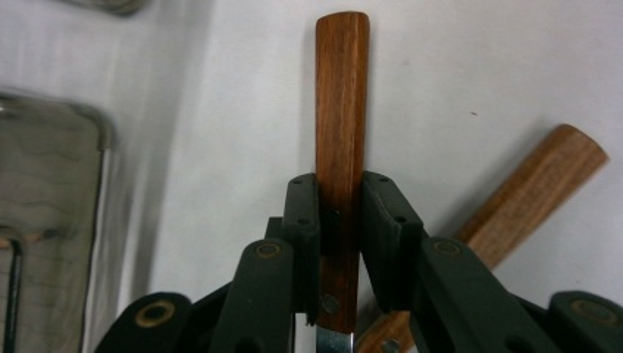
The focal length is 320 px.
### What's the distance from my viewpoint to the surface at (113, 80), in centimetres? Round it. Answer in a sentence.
Looking through the camera, the surface at (113, 80) is about 11 cm away.

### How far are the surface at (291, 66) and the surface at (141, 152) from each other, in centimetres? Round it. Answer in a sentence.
A string stretched from the surface at (291, 66) to the surface at (141, 152) would measure 6 cm.

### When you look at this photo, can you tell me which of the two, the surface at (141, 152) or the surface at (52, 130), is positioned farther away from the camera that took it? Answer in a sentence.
Depth comparison of the surface at (141, 152) and the surface at (52, 130): the farther is the surface at (141, 152).

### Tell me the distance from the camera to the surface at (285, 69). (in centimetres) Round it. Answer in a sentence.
The distance from the camera to the surface at (285, 69) is 11 cm.

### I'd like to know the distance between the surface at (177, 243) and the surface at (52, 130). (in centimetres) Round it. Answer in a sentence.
A straight line from the surface at (177, 243) to the surface at (52, 130) would be 5 cm long.

